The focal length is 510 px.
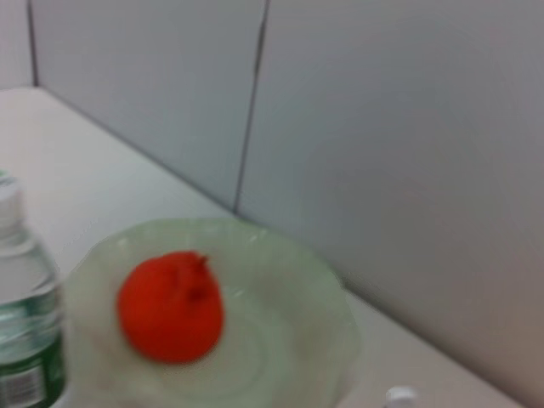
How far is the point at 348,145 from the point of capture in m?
0.45

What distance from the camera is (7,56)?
28.24 inches

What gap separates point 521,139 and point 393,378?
0.21 metres

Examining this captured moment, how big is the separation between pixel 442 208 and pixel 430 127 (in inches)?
2.62

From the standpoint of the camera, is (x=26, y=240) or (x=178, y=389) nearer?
(x=26, y=240)

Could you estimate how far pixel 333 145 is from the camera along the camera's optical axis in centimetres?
46.4

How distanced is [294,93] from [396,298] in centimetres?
21.2

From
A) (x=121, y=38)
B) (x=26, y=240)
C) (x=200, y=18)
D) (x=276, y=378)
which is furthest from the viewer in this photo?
(x=121, y=38)

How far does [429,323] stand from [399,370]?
0.06 meters

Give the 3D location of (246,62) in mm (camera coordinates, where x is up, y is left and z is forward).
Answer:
(138, 30, 496)

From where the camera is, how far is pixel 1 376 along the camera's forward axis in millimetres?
284

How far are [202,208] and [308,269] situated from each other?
0.18 metres

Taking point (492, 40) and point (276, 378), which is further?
point (276, 378)

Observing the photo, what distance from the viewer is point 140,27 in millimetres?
577

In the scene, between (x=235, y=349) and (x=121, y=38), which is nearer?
(x=235, y=349)

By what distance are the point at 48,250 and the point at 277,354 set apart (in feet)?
0.77

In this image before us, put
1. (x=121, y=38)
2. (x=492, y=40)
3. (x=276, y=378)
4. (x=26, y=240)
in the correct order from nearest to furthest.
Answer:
(x=26, y=240)
(x=492, y=40)
(x=276, y=378)
(x=121, y=38)

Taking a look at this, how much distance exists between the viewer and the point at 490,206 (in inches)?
15.47

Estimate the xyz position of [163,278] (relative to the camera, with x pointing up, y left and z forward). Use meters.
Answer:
(-0.054, 0.085, 0.386)

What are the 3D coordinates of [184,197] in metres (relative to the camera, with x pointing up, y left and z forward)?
(0.009, 0.108, 0.593)

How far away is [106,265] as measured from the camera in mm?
407

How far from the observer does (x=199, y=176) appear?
604 mm

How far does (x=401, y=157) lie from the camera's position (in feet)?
1.39
